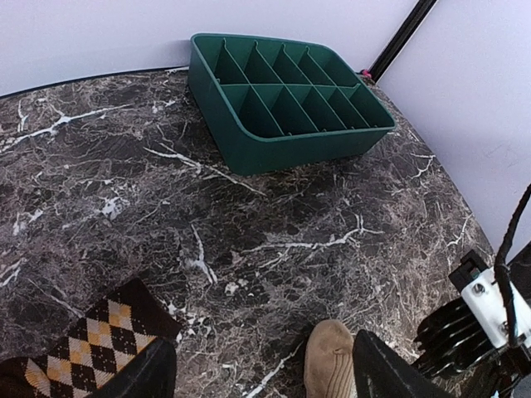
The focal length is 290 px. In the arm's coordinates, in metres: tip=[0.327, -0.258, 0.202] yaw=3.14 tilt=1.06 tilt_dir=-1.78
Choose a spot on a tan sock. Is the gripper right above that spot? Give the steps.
Tan sock: pixel (328, 368)
Where the gripper would land: (194, 363)
Gap right in the image: about 0.137 m
Gap up in the image: about -0.008 m
Image right, in the arm's axes = (cos(yaw), sin(yaw)) = (cos(3.14), sin(3.14)) = (-1.000, 0.002)
Image up, in the arm's axes = (-sin(yaw), cos(yaw)) = (-0.002, -1.000)
Move = gap right * image right + gap up * image up = 0.137 * (-1.000, 0.002) + (-0.008) * (-0.002, -1.000) = (-0.137, 0.008) m
Target = tip + move = (0.327, -0.258) + (-0.137, 0.008) = (0.190, -0.250) m
Length of the move = sqrt((-0.137)^2 + 0.008^2) = 0.137 m
Lined up (within 0.02 m)? 0.137 >= 0.02, so no
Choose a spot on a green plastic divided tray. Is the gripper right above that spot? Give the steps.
Green plastic divided tray: pixel (283, 104)
Where the gripper would land: (194, 363)
Gap right in the image: about 0.086 m
Gap up in the image: about 0.347 m
Image right, in the arm's axes = (cos(yaw), sin(yaw)) = (cos(3.14), sin(3.14)) = (-1.000, 0.002)
Image up, in the arm's axes = (-sin(yaw), cos(yaw)) = (-0.002, -1.000)
Move = gap right * image right + gap up * image up = 0.086 * (-1.000, 0.002) + 0.347 * (-0.002, -1.000) = (-0.087, -0.347) m
Target = tip + move = (0.327, -0.258) + (-0.087, -0.347) = (0.240, -0.605) m
Length of the move = sqrt((-0.087)^2 + (-0.347)^2) = 0.358 m
Lined up (within 0.02 m)? 0.358 >= 0.02, so no
